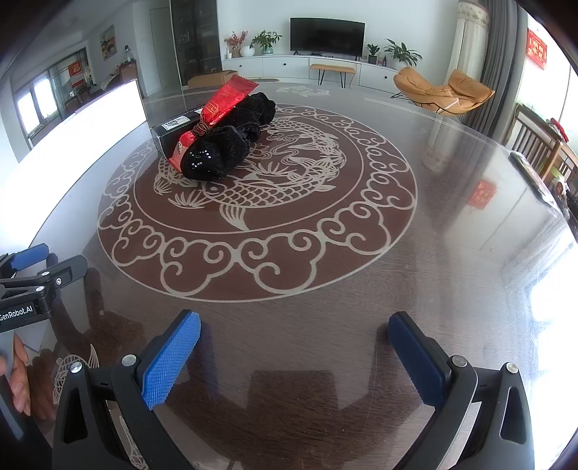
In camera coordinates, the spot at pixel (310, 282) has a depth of 5 in.
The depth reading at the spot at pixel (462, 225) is 6 in.
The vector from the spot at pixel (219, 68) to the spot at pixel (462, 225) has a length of 137 in.
